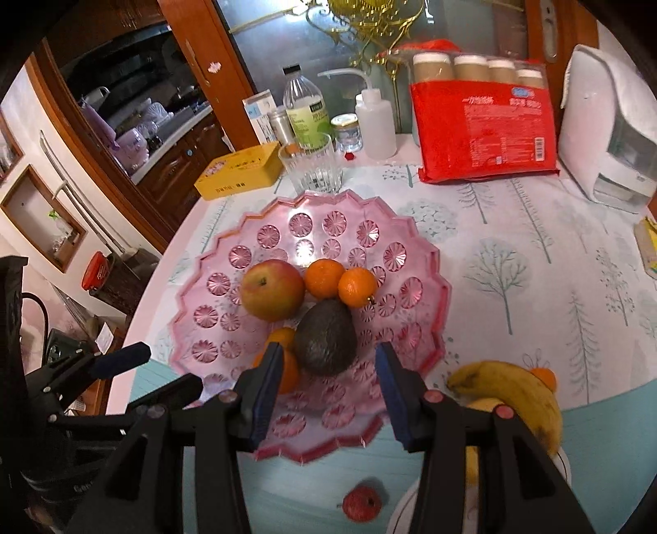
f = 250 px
width of the apple at [272, 291] in scene	66 mm
the smaller orange fruit at [357, 288] physical width	35 mm
farther from camera (the apple at [272, 291] vs the dark avocado at [325, 338])	The apple
the dark avocado at [325, 338] est. width	53 mm
the apple at [272, 291] ↔ the dark avocado at [325, 338] distance	73 mm
